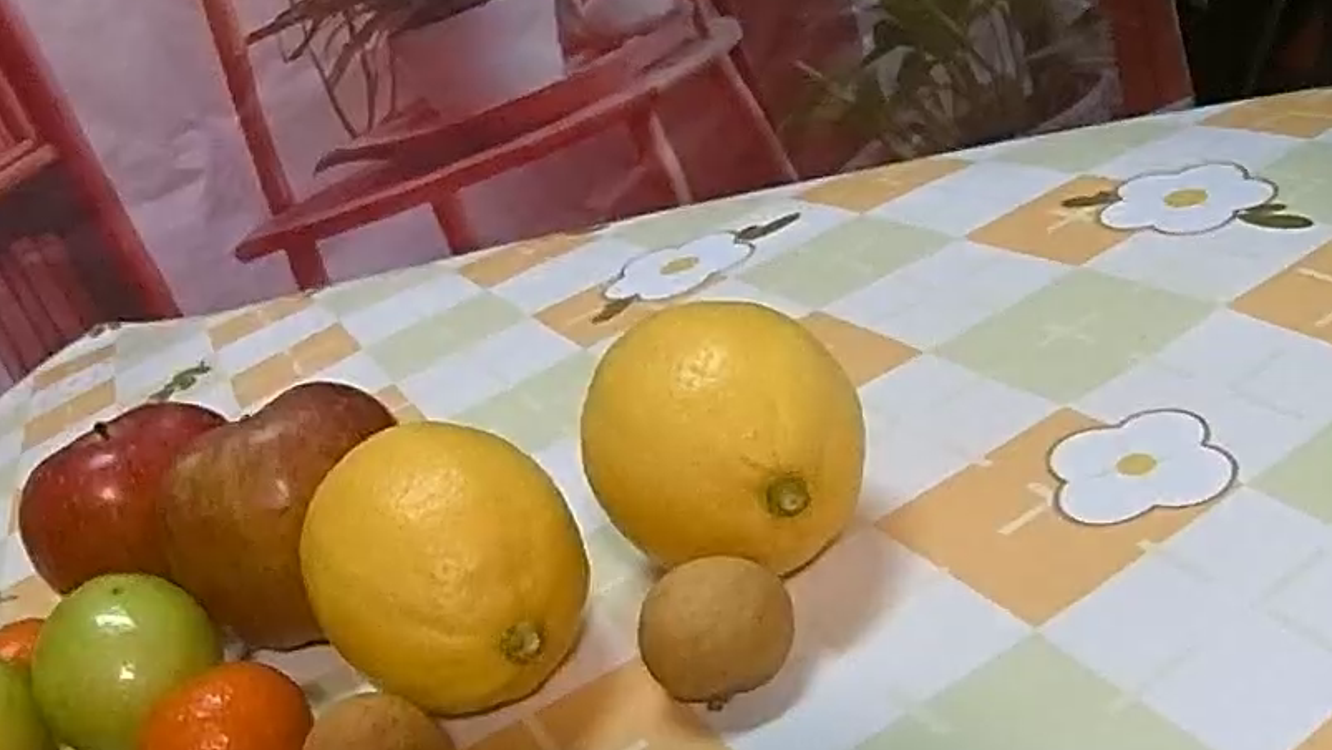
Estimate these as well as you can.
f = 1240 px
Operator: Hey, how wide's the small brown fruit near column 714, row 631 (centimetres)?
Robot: 2.9
